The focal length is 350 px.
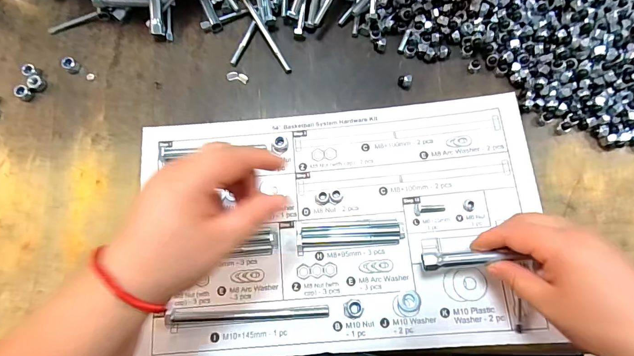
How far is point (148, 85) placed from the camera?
1.322 feet

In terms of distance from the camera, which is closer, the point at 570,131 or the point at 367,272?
the point at 367,272

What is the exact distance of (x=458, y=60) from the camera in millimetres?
403

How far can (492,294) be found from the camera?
32.8 cm

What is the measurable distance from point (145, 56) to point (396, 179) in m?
0.323

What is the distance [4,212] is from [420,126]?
0.454 meters

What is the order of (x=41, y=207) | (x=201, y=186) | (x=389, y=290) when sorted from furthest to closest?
(x=41, y=207) → (x=389, y=290) → (x=201, y=186)

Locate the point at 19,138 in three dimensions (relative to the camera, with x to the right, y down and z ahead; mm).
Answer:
(-337, -45, 393)

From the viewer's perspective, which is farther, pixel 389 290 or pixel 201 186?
pixel 389 290

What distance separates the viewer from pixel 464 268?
0.337 meters

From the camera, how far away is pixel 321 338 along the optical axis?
0.327 metres

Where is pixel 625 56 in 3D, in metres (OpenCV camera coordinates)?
(0.316, -0.125, 0.368)

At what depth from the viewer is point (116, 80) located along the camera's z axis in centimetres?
40.6

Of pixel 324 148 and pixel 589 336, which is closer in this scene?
pixel 589 336

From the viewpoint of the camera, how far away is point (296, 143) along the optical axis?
0.379 metres

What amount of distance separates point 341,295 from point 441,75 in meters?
0.264

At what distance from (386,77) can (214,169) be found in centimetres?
25.1

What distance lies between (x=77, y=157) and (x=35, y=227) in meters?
0.083

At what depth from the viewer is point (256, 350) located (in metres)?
0.324

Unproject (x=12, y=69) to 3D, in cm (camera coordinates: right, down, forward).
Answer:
(-36.5, -12.9, 41.5)

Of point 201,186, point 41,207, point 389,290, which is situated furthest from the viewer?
point 41,207

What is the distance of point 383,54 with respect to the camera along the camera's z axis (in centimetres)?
40.5

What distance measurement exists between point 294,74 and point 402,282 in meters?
0.251
